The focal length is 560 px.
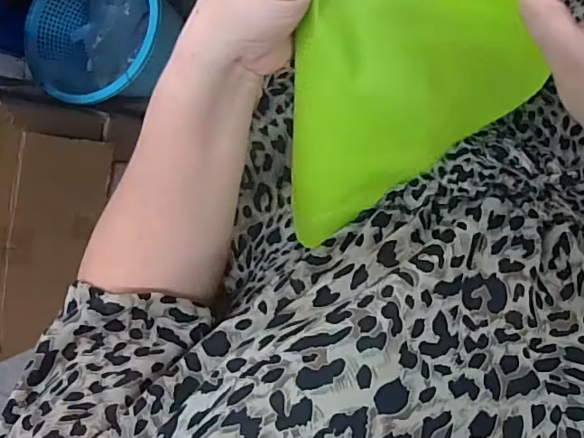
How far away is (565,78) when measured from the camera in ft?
0.70

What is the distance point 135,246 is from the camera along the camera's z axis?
31.8 cm

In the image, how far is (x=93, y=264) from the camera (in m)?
0.34

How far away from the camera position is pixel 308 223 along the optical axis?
35.2cm

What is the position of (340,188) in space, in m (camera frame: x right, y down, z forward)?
(0.028, -0.018, 0.327)

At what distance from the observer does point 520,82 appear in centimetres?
29.8

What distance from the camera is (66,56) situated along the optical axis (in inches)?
37.31

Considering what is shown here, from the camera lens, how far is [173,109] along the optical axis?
0.28m

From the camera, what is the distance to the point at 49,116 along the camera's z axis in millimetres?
720

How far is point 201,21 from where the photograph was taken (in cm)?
24.4
